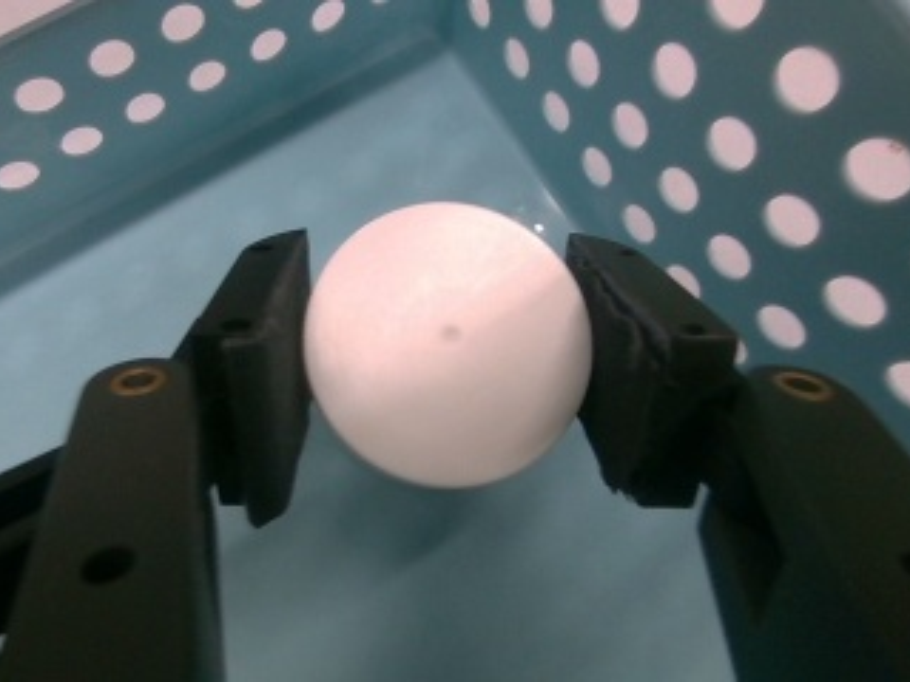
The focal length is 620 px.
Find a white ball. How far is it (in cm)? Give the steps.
Location: (447, 342)
Edges: (447, 203), (447, 487)
Span in pixels = 487 - 203 = 284 px
True span ≈ 4.1 cm
Depth = focal length × true span / span in pixels = 620 × 4.1 / 284 = 9.0 cm
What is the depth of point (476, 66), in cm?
14.9
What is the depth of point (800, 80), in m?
0.081
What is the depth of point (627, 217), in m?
0.128
